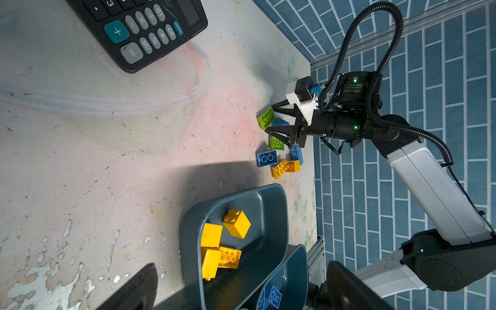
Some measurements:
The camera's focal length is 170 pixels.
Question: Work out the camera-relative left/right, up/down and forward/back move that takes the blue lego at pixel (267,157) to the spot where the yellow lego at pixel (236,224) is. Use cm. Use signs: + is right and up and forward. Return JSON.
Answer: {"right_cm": -7.2, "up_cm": -11.9, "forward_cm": -10.5}

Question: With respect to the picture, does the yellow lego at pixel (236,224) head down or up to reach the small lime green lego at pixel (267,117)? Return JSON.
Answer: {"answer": "up"}

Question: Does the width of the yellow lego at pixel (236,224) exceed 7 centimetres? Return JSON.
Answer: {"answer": false}

